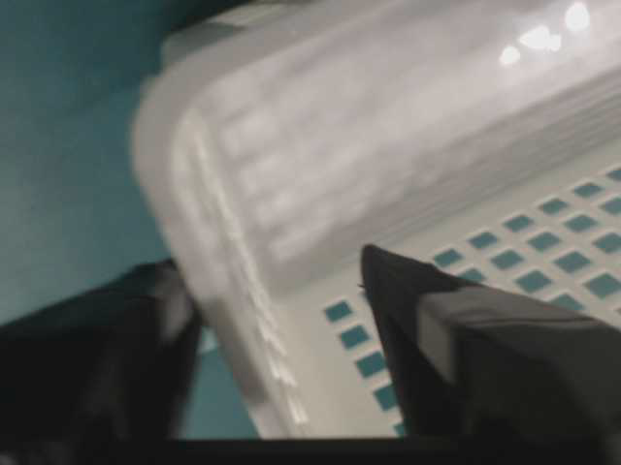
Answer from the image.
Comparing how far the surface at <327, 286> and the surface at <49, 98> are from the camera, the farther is the surface at <327, 286>.
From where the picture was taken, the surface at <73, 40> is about one hundred ninety millimetres away.
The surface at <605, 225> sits two hundred twenty-two millimetres from the camera.
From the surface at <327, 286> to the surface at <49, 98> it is one hundred nineteen millimetres.
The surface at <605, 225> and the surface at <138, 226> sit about one hundred sixty-eight millimetres from each other.
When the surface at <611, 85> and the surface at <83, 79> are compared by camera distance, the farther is the surface at <611, 85>.
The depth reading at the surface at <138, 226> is two hundred eighteen millimetres.
